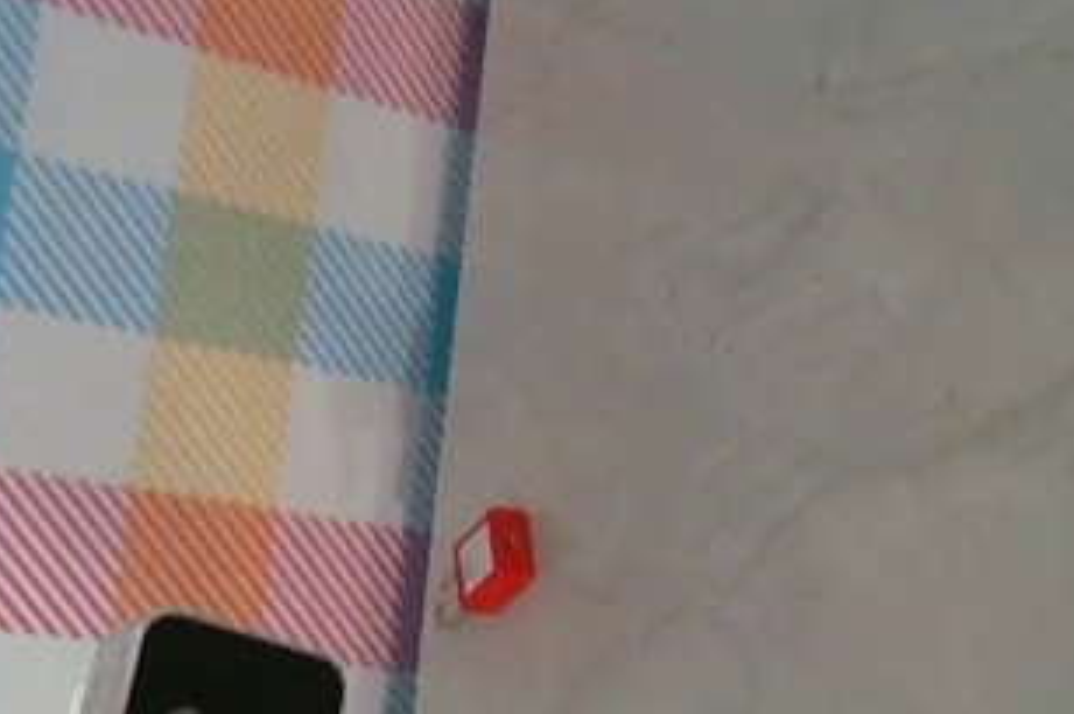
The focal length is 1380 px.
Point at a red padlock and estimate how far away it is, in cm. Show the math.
Position in the image: (495, 561)
Edge pixels: (493, 509), (493, 610)
Span in the image = 610 − 509 = 101 px
Actual span ≈ 5.1 cm
Distance = focal length × actual span ÷ span in the image = 1380 × 5.1 ÷ 101 = 69.7 cm
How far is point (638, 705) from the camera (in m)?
0.59
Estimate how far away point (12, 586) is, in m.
0.74
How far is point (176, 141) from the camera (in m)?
0.81
